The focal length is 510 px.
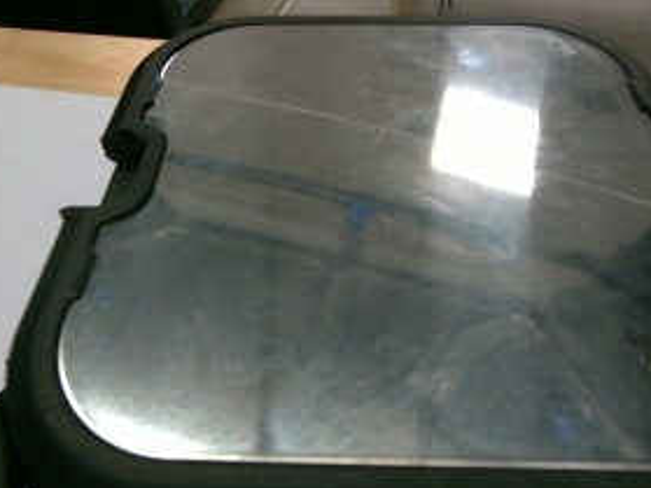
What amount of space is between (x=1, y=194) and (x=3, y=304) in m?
0.061

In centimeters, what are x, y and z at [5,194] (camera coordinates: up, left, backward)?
(2.0, 13.4, -21.2)

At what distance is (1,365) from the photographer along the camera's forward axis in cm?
16.0

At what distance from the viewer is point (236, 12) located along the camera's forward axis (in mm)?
1651

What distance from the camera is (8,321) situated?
171mm

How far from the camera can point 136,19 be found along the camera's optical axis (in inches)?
52.27

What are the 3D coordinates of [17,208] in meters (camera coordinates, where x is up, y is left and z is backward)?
(0.014, 0.125, -0.206)

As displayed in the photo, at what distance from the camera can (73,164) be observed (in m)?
0.222

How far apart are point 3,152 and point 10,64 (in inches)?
4.84

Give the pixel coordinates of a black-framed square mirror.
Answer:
(418, 260)

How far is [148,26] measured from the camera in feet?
4.418

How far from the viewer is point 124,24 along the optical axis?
1326mm

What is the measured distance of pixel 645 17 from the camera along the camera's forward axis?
1.423 meters
